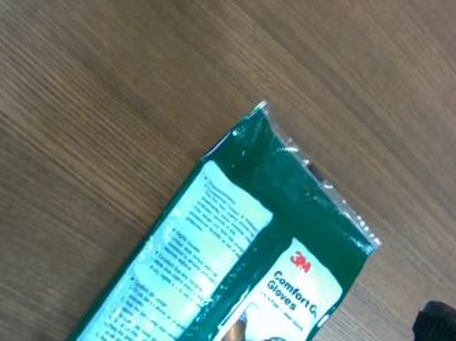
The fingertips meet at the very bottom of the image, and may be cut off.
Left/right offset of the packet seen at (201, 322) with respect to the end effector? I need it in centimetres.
1.1 centimetres to the right
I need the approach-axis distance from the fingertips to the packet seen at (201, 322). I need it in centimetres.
11.5 centimetres
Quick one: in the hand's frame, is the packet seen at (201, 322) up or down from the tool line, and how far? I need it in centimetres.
11.1 centimetres down
